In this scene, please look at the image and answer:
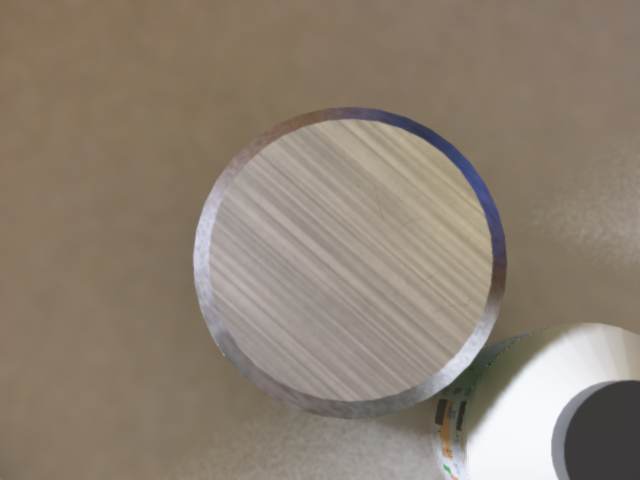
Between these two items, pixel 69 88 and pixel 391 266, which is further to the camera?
pixel 69 88

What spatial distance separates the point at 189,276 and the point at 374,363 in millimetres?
127

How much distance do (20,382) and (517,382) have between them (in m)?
0.18

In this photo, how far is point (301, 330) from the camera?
25.4 centimetres

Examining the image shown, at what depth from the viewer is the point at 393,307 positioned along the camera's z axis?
0.25 metres

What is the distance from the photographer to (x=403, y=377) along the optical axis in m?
0.25

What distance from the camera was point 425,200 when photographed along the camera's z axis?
0.26m

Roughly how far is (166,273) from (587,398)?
175 millimetres

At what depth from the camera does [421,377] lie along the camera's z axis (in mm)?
252

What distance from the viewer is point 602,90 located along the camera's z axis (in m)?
0.37

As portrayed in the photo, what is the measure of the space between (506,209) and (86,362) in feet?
0.49

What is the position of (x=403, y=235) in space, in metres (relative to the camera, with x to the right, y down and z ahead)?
(0.019, -0.001, 0.256)

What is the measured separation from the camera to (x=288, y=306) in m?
0.25

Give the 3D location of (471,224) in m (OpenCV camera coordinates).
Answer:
(0.035, -0.004, 0.257)

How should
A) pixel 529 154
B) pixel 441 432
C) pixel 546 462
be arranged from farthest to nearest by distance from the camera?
pixel 529 154 → pixel 441 432 → pixel 546 462

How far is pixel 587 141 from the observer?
372 mm

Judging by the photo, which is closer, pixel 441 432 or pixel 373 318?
pixel 373 318

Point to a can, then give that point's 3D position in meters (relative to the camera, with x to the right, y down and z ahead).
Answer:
(350,262), at (0.007, 0.005, 0.256)
